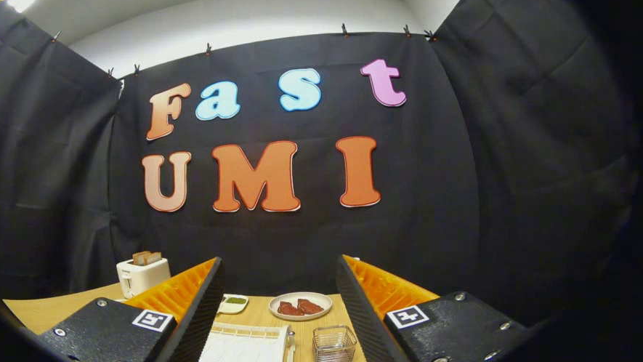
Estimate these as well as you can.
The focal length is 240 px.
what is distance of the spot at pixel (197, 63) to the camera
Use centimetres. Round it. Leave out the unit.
104

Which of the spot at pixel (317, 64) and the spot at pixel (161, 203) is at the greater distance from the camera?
spot at pixel (317, 64)

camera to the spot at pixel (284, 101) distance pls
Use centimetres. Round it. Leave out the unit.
97

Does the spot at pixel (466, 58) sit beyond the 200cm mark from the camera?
No.

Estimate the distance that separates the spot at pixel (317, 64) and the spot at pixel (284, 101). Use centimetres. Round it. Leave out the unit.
30

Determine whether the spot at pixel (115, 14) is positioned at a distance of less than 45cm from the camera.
No.

